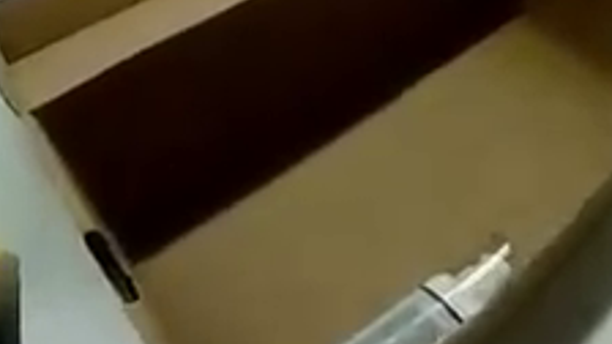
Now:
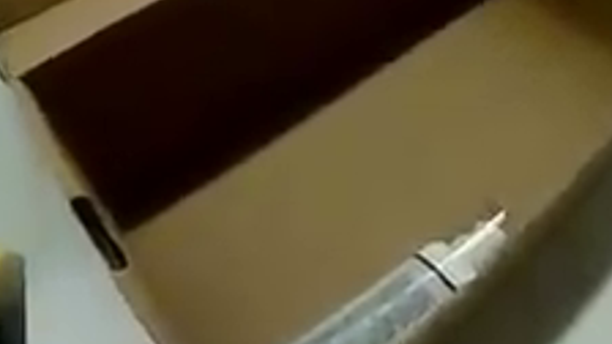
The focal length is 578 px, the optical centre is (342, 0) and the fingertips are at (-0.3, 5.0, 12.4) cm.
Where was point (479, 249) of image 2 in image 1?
[485, 281]
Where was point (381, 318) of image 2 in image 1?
out of view
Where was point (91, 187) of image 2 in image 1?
[102, 221]
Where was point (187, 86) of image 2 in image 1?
[195, 122]
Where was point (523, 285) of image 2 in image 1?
[529, 317]
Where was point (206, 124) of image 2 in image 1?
[215, 158]
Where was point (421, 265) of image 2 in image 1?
[428, 297]
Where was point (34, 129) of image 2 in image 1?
[44, 161]
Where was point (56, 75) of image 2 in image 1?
[67, 110]
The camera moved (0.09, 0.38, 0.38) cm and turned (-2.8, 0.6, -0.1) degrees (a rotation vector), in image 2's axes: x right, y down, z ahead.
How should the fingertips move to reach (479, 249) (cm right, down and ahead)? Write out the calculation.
Same point in image 1: (485, 281)
Lens distortion: too large to triangulate
Depth ≈ 20.4 cm
Right of the camera ≈ 5.3 cm
Down from the camera ≈ 9.6 cm
From the fingertips = (right, down, depth) - fingertips = (5.3, 9.6, 20.4) - (-0.3, 5.0, 12.4) = (5.6, 4.6, 8.0) cm
If I closed now, would that point be between the fingertips? no
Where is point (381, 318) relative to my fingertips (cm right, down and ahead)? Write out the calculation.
Same point in image 1: out of view, so can't triangulate
Depth ≈ 17.9 cm
Right of the camera ≈ 1.4 cm
Down from the camera ≈ 11.0 cm
From the fingertips = (right, down, depth) - fingertips = (1.4, 11.0, 17.9) - (-0.3, 5.0, 12.4) = (1.7, 6.0, 5.5) cm
If I closed now, would that point be between the fingertips? no
